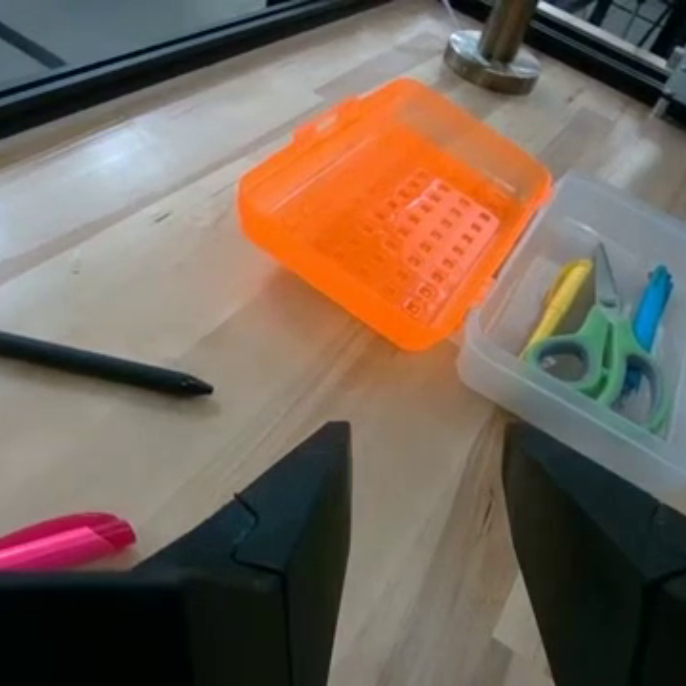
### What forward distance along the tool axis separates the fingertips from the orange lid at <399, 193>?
12.8 in

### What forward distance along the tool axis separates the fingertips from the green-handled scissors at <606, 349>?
8.7 in

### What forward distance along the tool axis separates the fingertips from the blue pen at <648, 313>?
10.5 in

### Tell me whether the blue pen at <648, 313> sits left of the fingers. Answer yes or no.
No

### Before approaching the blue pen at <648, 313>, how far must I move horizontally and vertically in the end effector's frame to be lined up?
Right 6.1 in, then down 2.1 in

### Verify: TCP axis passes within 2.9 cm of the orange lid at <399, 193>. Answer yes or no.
Yes

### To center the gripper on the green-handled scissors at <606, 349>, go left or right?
Right

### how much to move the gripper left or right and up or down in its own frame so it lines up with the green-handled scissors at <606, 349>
Right 4.5 in, then down 2.4 in

